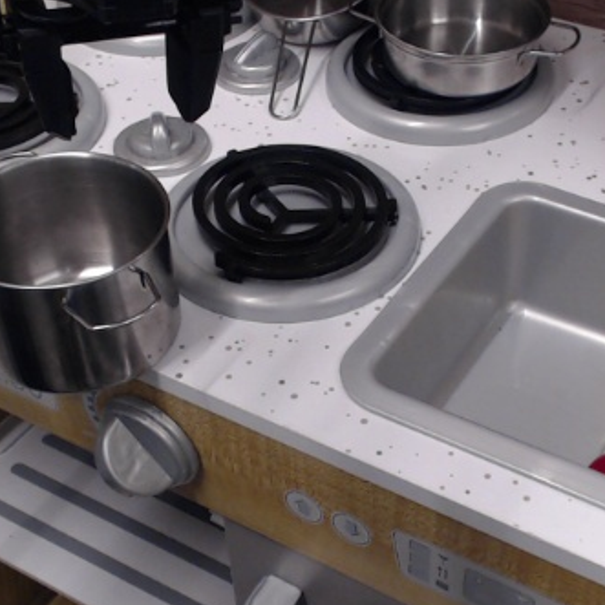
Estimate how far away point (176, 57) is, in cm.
46.4
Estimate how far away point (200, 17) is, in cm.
43.3
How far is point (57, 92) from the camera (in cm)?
43.0
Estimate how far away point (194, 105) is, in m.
0.462
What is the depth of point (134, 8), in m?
0.396
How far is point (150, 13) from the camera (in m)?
0.400
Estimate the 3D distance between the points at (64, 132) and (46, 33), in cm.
4.4
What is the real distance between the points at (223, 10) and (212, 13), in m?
0.013
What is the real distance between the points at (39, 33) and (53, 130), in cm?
4.3
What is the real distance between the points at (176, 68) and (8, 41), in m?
0.074
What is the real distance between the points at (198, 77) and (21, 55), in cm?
7.1
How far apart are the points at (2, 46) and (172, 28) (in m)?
0.066
